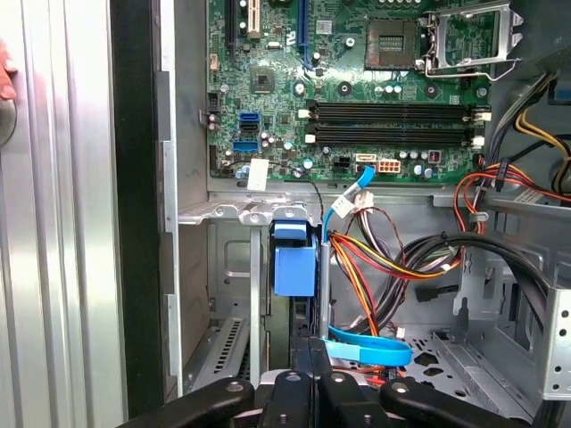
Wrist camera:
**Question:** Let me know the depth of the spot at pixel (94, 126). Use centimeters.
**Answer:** It's about 33.6 cm away.

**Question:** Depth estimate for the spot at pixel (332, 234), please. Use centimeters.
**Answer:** Depth: 29.7 cm.

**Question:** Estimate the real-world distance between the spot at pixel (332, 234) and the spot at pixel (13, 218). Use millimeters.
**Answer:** They're about 315 mm apart.

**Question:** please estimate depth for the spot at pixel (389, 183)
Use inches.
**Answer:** Estimated at 12.6 in.

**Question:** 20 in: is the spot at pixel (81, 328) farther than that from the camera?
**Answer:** No.

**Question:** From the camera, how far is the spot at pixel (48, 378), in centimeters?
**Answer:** I'd say 36.9 cm.

